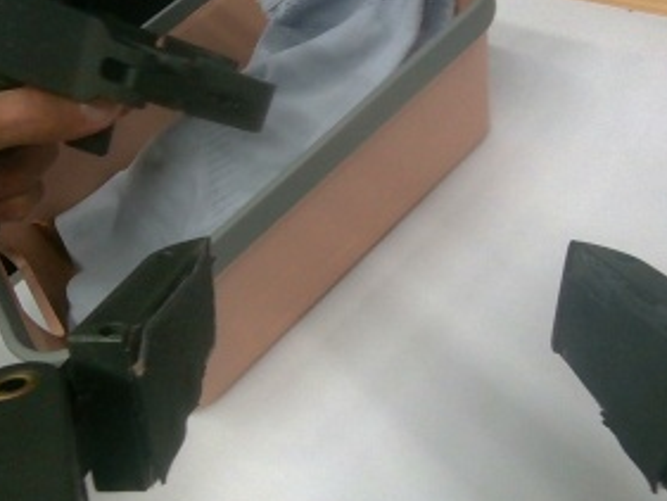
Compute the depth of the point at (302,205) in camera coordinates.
Roughly 8.5in
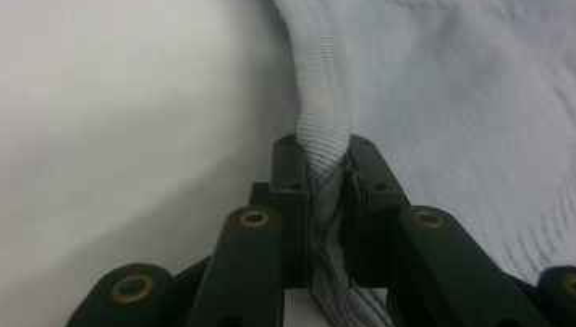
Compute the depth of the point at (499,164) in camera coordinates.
Roughly 5.4in
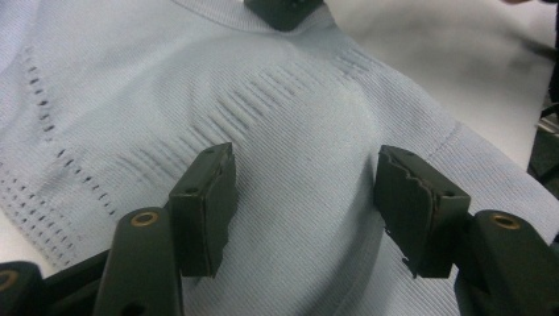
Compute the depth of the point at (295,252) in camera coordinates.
Roughly 3.6in
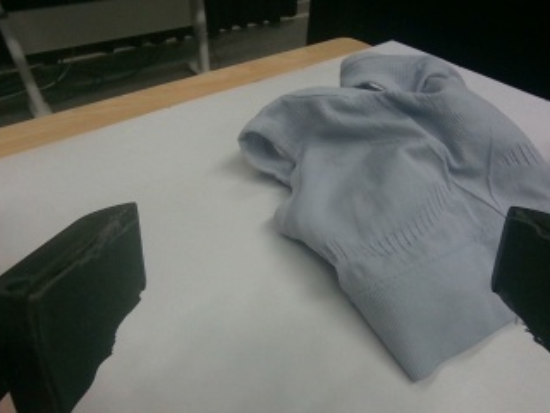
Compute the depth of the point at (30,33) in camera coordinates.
Roughly 55.7in
